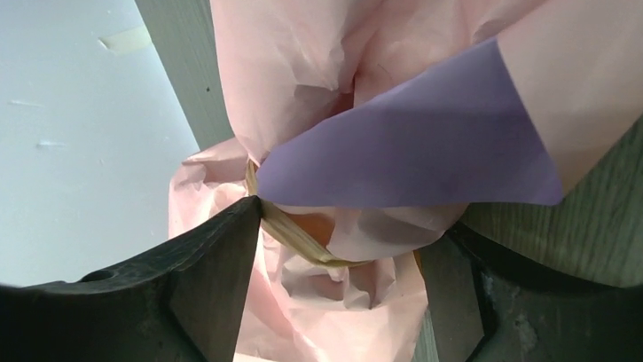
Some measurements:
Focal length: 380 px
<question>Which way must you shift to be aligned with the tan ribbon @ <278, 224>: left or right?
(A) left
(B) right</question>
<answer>A</answer>
